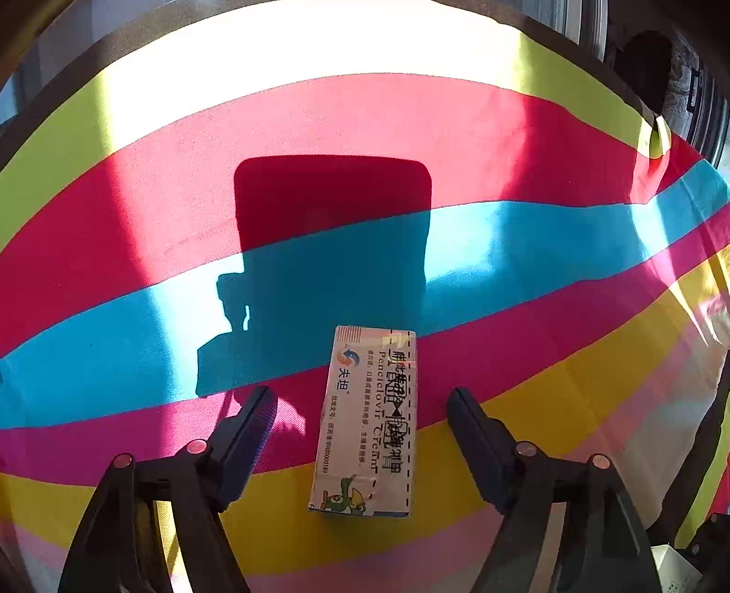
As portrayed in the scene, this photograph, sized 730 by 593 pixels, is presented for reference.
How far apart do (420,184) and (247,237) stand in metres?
0.096

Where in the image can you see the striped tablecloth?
[527, 237]

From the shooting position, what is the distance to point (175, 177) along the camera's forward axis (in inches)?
4.30

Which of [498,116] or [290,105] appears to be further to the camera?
[498,116]

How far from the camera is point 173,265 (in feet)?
0.421

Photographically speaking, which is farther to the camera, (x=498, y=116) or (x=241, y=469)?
(x=498, y=116)

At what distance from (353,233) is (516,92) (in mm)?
142

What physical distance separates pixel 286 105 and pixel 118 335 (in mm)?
159

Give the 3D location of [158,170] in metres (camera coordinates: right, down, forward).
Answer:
(-0.102, -0.065, 0.104)

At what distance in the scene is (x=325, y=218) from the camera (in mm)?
141

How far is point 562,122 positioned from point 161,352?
1.007 feet

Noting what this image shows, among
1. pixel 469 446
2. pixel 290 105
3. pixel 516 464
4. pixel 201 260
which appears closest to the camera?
pixel 516 464

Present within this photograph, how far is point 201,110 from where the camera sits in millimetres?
96

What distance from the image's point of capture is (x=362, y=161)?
0.434 feet

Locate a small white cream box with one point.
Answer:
(367, 419)

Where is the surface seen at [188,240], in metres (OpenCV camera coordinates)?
(-0.091, -0.031, 0.126)

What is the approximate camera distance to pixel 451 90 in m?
0.121

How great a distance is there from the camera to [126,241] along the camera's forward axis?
0.373 ft

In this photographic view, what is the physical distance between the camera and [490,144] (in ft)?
0.466
